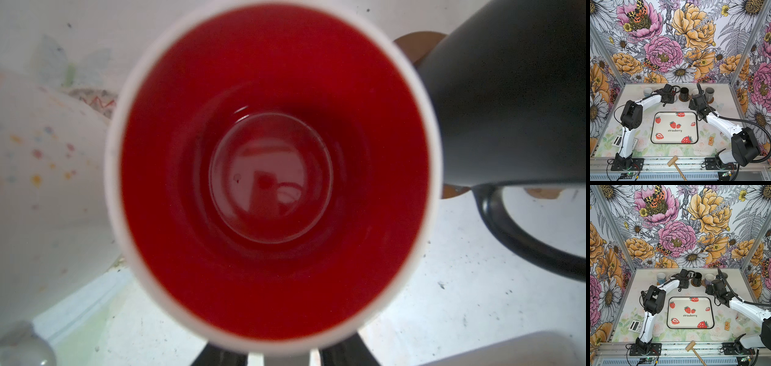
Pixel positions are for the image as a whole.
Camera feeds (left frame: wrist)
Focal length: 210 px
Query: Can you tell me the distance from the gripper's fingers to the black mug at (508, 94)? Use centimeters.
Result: 11.1 centimeters from the fingertips.
